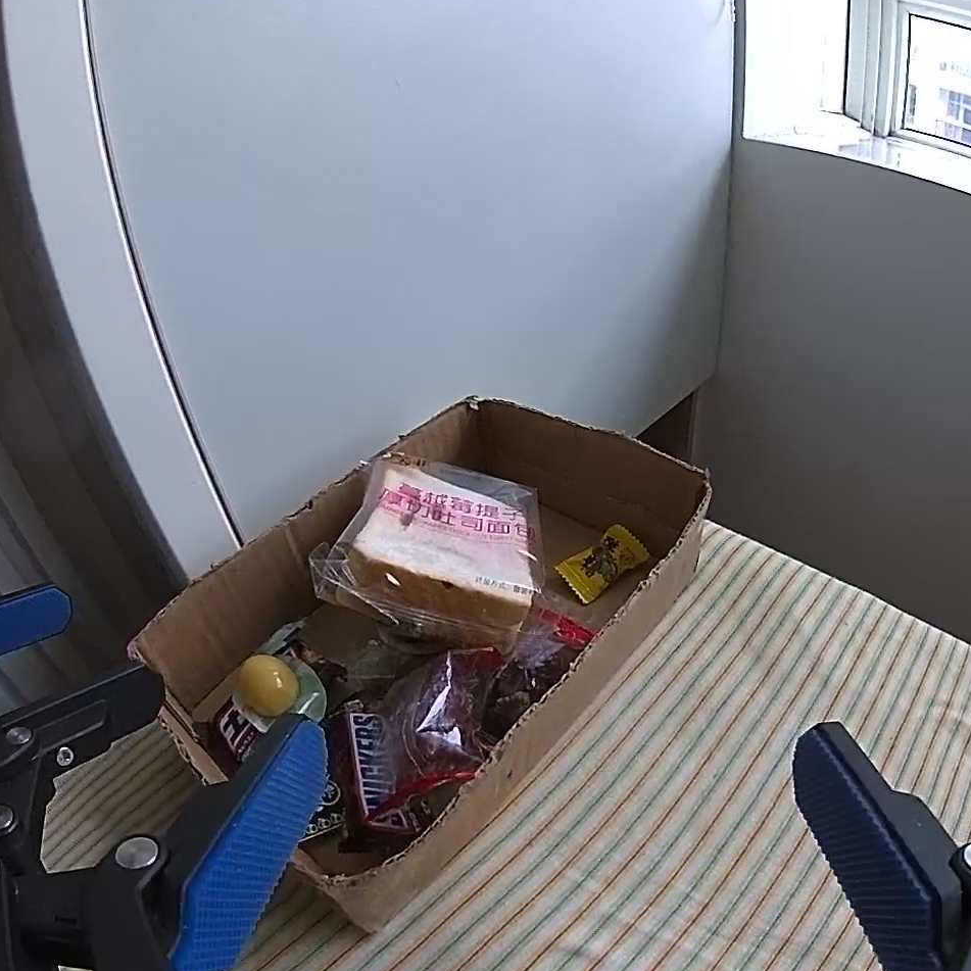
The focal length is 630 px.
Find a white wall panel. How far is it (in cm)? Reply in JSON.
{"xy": [399, 213], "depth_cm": 32.5}
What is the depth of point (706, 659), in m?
0.305
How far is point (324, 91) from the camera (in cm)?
24.5
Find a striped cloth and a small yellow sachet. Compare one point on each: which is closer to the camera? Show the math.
Striped cloth: at (654, 928), depth ≈ 20.9 cm
Small yellow sachet: at (603, 561), depth ≈ 33.4 cm
Comparison: 20.9 < 33.4
Answer: striped cloth
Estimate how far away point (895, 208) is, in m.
0.507
